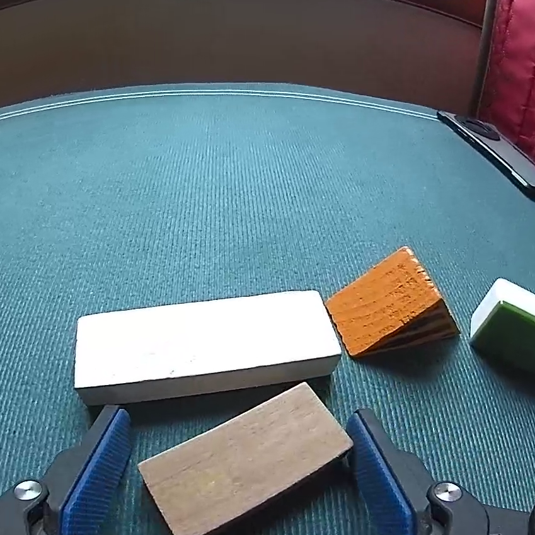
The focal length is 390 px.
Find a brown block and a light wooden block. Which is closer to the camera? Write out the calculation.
Brown block: pixel (223, 473), depth ≈ 10.3 cm
Light wooden block: pixel (171, 351), depth ≈ 12.6 cm
Compare the depths: 10.3 < 12.6
Answer: brown block
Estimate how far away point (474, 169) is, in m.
0.279
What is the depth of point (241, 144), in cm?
25.8
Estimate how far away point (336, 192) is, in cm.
22.4
